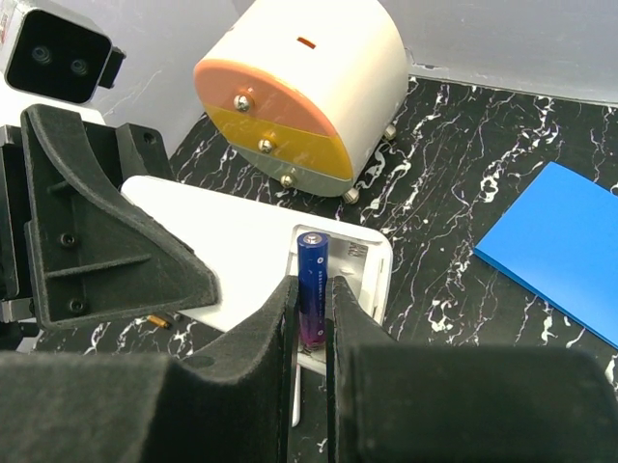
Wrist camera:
Q1. Which of these is closer to the viewer: point (35, 156) or point (603, 34)?
A1. point (35, 156)

Q2. Which of these is closer to the viewer: point (190, 224) or point (327, 122)?
A2. point (190, 224)

Q3. Which of these is closer to the viewer: point (211, 230) or point (352, 140)?
A3. point (211, 230)

Q4. Give the 3D distance separating point (190, 224) and point (327, 122). Give it in centimetres.
A4. about 30.7 cm

